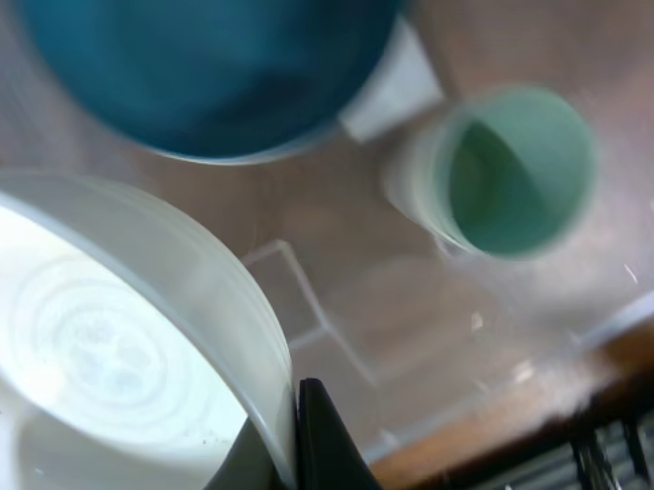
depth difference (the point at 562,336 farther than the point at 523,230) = 0.13 metres
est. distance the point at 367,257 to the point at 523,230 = 0.12 metres
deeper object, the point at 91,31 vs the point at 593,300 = The point at 593,300
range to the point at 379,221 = 0.33 metres
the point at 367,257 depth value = 0.34 metres
